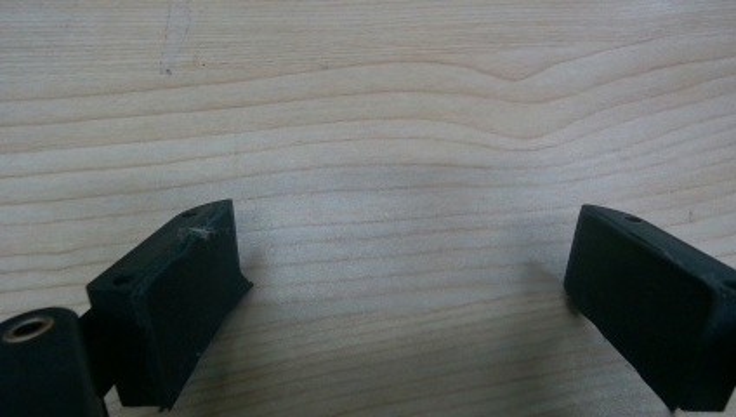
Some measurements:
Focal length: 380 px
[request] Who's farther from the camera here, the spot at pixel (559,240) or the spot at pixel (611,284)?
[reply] My answer is the spot at pixel (559,240).
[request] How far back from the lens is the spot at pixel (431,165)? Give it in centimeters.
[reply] That's 12 cm.
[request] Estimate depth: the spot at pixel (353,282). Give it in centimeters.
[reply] Close to 10 cm.
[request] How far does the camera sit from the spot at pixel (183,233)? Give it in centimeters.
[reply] It's about 7 cm away.
